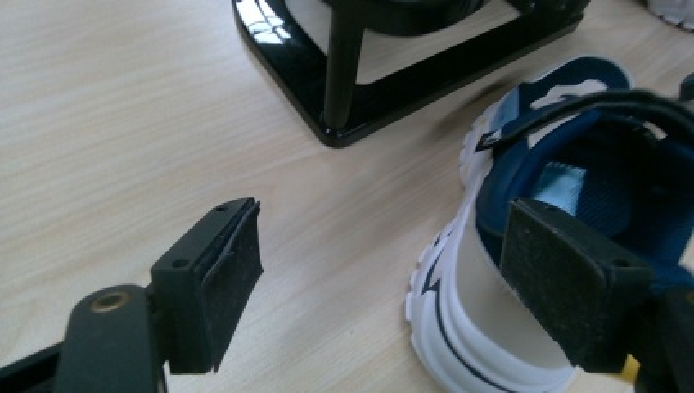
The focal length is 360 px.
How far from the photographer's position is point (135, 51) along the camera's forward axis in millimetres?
244

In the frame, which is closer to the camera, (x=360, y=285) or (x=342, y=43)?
(x=342, y=43)

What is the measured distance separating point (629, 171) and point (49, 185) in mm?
297

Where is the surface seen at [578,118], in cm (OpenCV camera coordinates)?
(9.2, -3.1, 14.1)

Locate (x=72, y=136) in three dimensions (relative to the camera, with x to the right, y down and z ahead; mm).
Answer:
(-164, -36, 210)

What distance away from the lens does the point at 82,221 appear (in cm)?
18.8

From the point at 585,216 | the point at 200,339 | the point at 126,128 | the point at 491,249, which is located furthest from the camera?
the point at 126,128

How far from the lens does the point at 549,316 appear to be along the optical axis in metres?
0.077

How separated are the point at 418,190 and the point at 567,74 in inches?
4.46

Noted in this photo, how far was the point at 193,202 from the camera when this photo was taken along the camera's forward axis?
0.657ft

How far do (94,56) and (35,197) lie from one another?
0.107 m

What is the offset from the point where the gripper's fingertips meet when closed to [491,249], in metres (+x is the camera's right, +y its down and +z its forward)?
(0.044, 0.012, 0.017)

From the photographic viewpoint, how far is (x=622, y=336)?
0.064m

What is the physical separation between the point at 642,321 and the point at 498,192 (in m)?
0.082

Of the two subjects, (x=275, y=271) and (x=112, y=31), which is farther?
(x=112, y=31)

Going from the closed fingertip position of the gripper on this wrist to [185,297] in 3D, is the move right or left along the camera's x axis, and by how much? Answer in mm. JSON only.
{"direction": "left", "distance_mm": 38}

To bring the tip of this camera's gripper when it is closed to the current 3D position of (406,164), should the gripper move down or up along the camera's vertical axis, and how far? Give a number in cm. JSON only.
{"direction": "up", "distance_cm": 2.8}

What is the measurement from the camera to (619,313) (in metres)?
0.063

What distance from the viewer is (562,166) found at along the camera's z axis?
170 mm

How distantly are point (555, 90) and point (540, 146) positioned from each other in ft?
0.286

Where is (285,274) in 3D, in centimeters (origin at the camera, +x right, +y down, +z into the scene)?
(-3.3, 4.1, 18.9)

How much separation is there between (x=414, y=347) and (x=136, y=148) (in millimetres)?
193

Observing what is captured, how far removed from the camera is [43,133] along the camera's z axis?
0.209 m

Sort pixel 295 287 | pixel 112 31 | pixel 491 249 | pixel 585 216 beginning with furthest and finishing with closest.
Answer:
pixel 112 31
pixel 295 287
pixel 585 216
pixel 491 249

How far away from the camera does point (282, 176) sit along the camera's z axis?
214 mm

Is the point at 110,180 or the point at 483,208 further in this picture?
the point at 110,180

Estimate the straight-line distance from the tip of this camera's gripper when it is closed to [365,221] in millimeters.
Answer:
94
